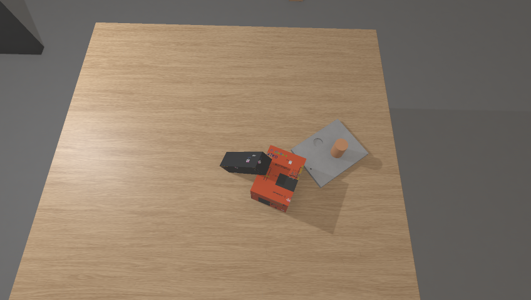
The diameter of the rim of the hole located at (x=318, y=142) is 1.1 inches.
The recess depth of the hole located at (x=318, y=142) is 0.2 inches.
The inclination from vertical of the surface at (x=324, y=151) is 90 deg.
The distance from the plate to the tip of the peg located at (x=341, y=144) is 2.2 inches.
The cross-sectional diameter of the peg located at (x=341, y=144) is 1.4 inches.
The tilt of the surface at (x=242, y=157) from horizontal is 44 deg.
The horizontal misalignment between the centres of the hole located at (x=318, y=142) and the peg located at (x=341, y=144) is 2.3 inches.
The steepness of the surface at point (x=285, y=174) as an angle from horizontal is 0 deg.
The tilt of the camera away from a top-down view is 23 deg.
